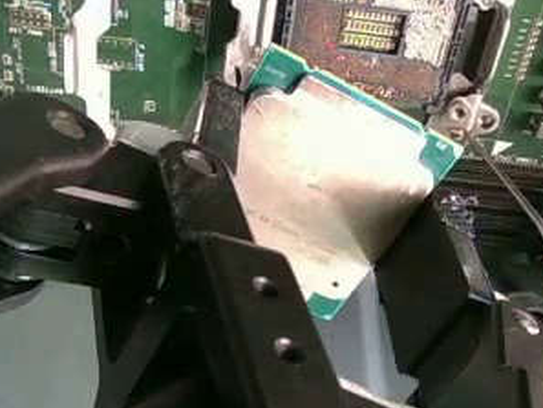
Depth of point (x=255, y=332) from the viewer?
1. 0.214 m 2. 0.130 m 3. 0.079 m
3

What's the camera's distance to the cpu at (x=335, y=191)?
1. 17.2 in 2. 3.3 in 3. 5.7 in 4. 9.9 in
3

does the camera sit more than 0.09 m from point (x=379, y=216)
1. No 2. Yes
2

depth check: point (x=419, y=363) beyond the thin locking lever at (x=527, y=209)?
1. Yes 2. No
2

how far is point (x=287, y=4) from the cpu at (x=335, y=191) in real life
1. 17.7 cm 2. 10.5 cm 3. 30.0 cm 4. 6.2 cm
2

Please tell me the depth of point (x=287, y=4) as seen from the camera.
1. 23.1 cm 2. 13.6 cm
1

